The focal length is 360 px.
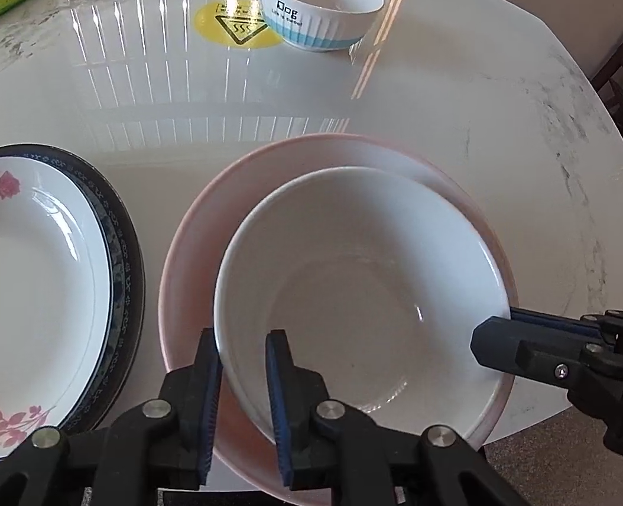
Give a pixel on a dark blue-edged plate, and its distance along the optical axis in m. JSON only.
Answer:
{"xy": [125, 248], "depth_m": 0.163}

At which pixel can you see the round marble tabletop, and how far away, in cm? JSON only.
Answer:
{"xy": [190, 94], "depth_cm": 24.8}

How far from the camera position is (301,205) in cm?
13.2

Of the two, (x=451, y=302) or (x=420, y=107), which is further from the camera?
(x=420, y=107)

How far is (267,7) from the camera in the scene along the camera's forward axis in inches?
9.95

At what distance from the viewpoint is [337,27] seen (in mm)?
253

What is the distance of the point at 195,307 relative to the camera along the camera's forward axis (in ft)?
0.40

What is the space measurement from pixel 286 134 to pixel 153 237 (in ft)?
0.40

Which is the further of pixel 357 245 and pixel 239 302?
pixel 357 245

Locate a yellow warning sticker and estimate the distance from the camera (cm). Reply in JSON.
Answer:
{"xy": [231, 26], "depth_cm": 29.3}

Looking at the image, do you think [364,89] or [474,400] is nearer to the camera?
[474,400]

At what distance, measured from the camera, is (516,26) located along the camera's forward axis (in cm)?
50.2

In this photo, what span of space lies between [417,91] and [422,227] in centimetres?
22.4

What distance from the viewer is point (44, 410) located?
0.418 ft

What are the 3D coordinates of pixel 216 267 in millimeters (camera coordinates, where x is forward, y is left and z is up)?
(129, 35, -5)

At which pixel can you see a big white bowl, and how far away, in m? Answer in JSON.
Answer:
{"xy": [361, 289], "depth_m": 0.161}

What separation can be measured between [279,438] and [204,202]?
8.8 cm

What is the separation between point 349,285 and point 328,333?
23 mm

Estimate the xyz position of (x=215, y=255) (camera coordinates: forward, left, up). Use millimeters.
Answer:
(130, 35, -1)

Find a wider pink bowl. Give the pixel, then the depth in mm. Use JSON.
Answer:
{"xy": [201, 236], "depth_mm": 127}

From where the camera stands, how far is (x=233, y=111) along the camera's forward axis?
9.86 inches

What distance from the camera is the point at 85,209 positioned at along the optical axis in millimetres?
157
